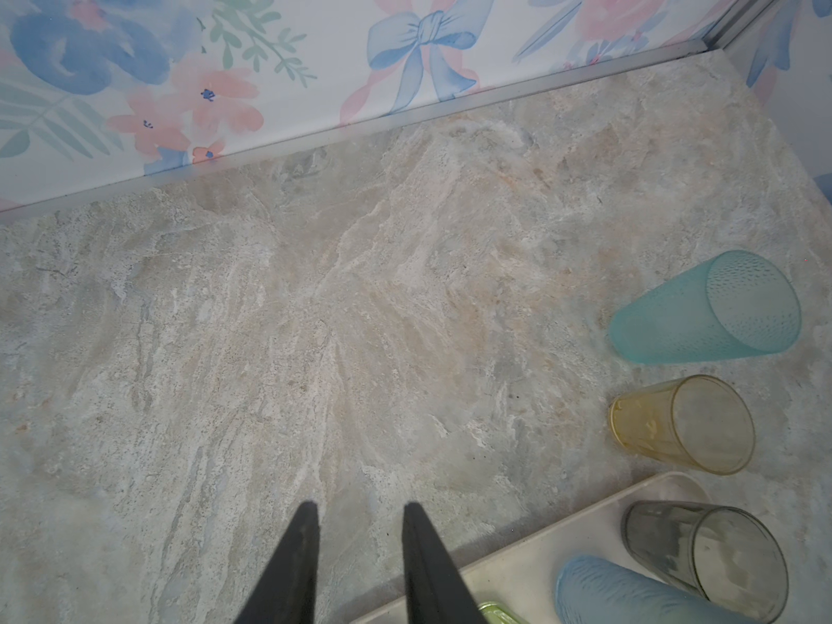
I need to center on the tall green tumbler. Shift left or right?
Answer: right
Compute the distance along the gripper's forward axis from the finger tips to the tall green tumbler. Roughly is fine. Say it as you would aloud.
Answer: one hundred eighty-seven millimetres
